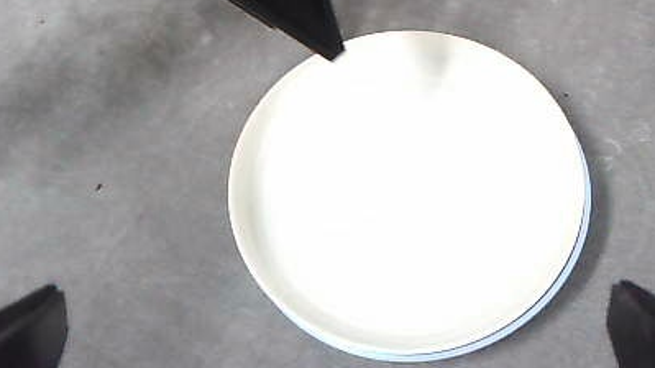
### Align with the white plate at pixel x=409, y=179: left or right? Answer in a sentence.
The lateral correction needed for the white plate is to the right.

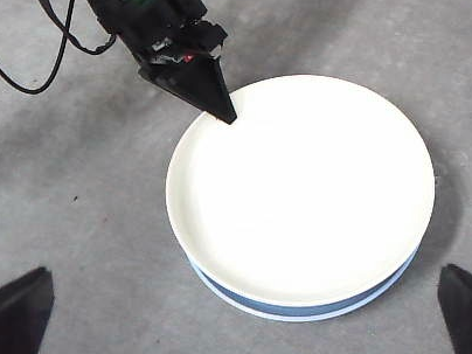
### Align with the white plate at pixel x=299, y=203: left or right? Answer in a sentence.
The lateral correction needed for the white plate at pixel x=299, y=203 is to the right.

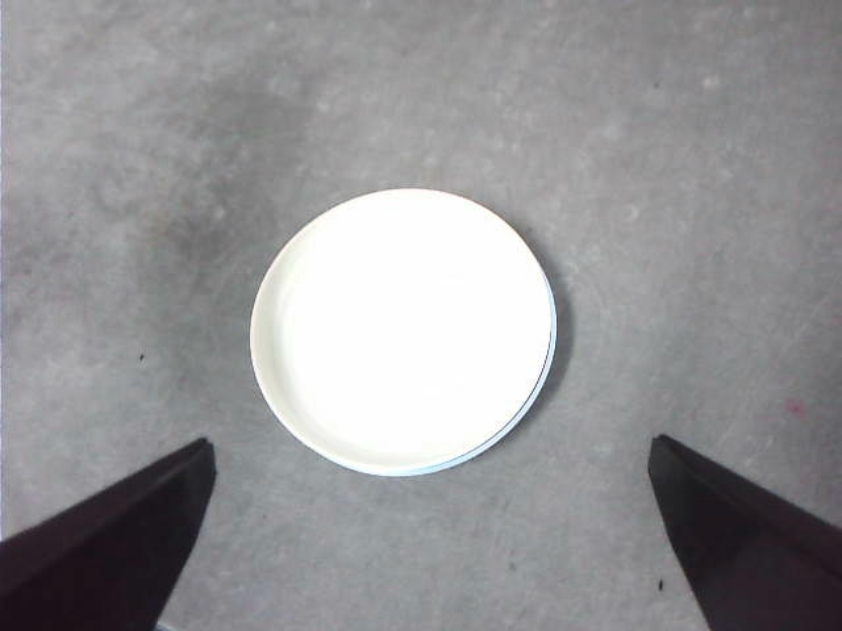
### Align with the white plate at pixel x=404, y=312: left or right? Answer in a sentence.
The lateral correction needed for the white plate is to the left.

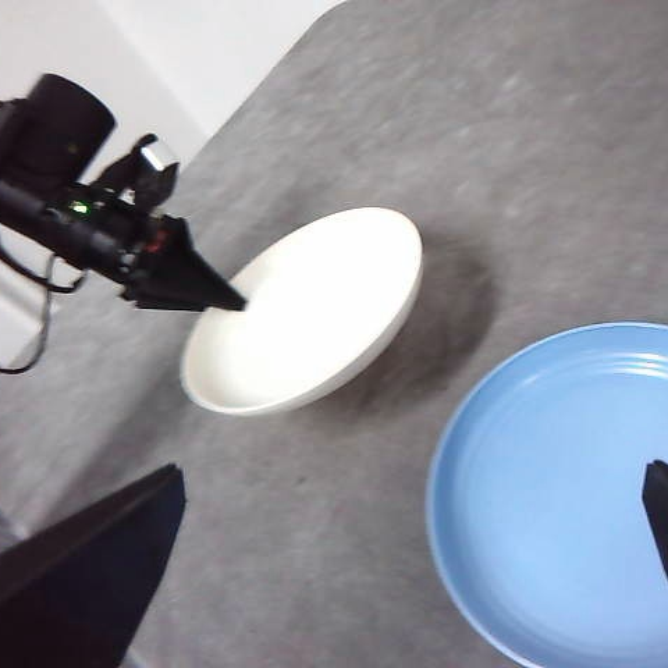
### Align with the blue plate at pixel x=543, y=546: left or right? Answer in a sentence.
The lateral correction needed for the blue plate at pixel x=543, y=546 is to the right.

